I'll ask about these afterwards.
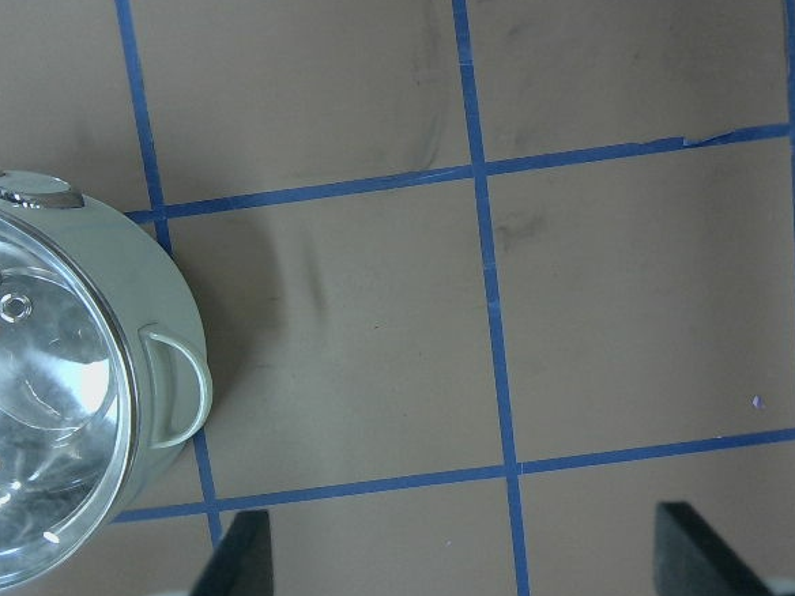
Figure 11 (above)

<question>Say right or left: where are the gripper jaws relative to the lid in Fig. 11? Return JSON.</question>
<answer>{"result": "right"}</answer>
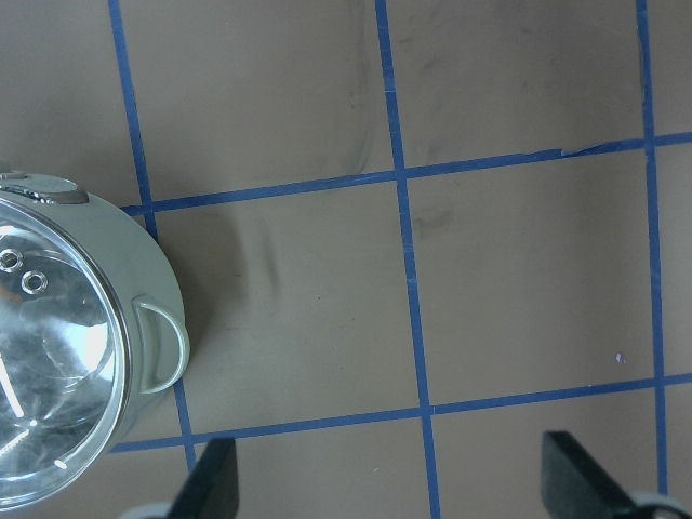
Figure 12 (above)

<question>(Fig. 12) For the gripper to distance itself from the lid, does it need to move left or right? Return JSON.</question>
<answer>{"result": "right"}</answer>
